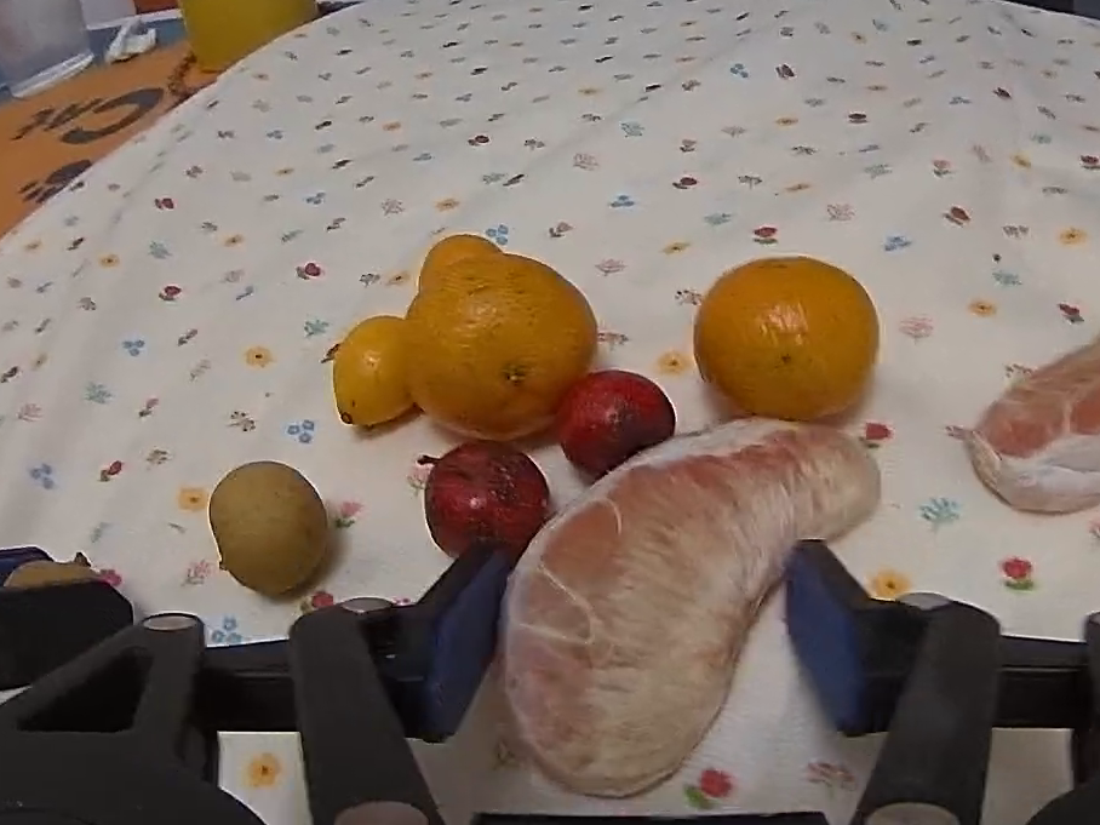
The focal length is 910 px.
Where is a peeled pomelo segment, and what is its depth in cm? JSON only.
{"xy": [634, 601], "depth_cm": 12.8}
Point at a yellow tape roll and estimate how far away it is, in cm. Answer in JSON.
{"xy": [236, 5], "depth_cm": 43.9}
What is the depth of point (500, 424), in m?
0.19
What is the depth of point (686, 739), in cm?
13.0
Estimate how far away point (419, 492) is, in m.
0.20
